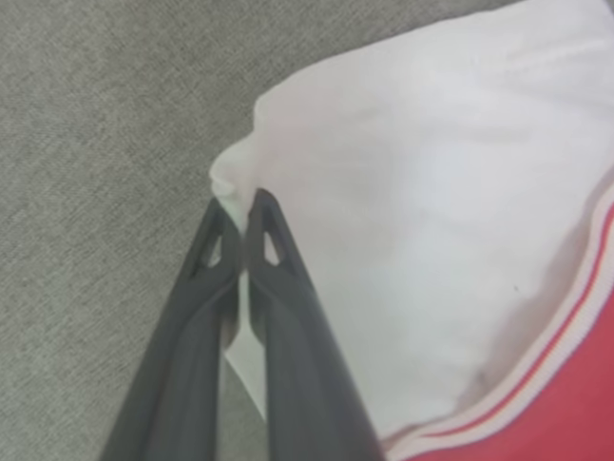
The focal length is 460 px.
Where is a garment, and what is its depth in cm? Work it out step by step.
Position in the image: (434, 147)
Edge pixels: (384, 41), (558, 297)
Apparent span = √((558 − 384)² + (297 − 41)²) = 310 px
True span ≈ 9.1 cm
Depth = focal length × true span / apparent span = 460 × 9.1 / 310 = 13.5 cm
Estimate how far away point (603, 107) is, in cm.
12.8
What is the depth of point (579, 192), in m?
0.131
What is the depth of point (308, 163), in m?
0.133
